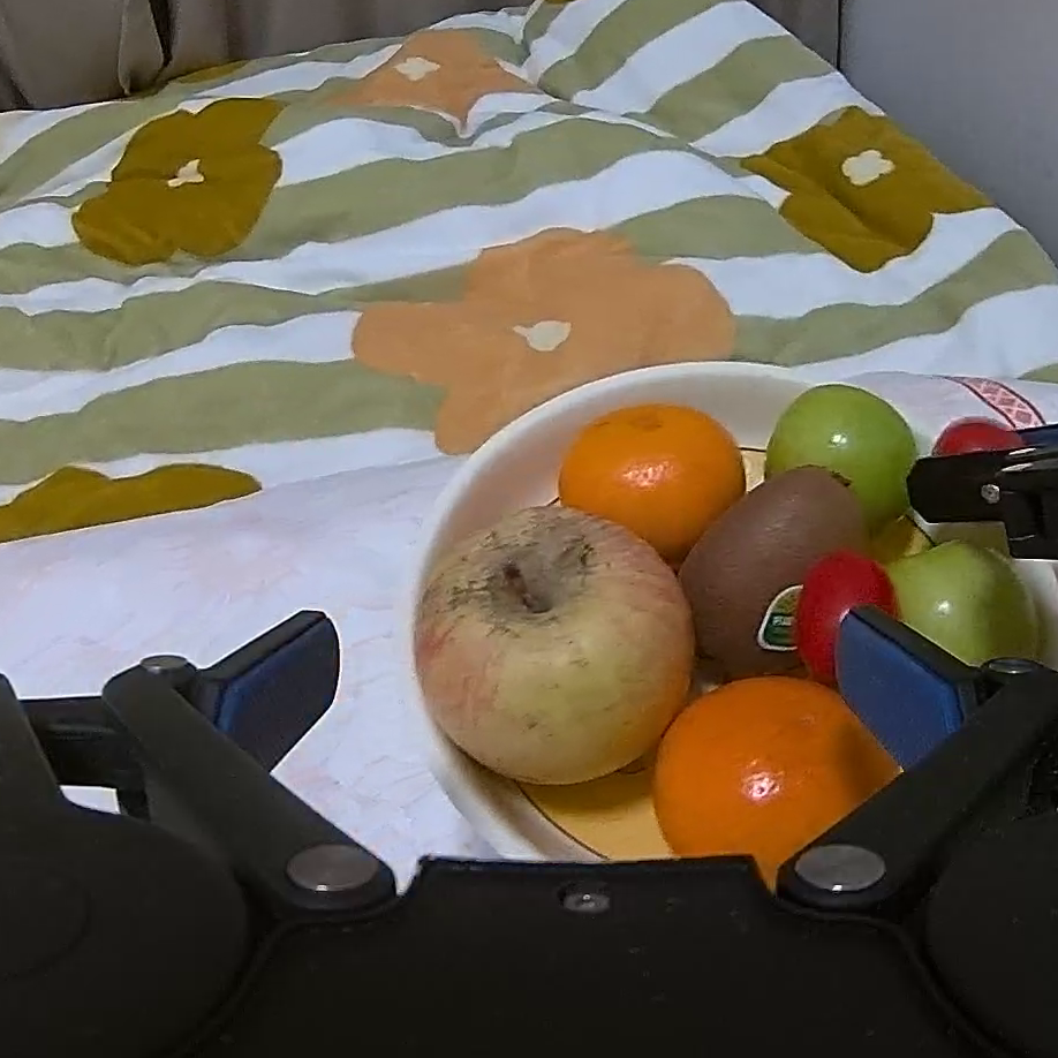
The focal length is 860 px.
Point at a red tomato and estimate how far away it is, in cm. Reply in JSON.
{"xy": [840, 580], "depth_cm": 20.1}
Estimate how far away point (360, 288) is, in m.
0.680
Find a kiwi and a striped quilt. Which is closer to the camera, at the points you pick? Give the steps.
Kiwi: at (738, 574), depth ≈ 22.1 cm
Striped quilt: at (244, 278), depth ≈ 70.1 cm
Depths: 22.1 < 70.1
Closer: kiwi
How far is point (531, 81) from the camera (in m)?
0.990
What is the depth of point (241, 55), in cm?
108.6
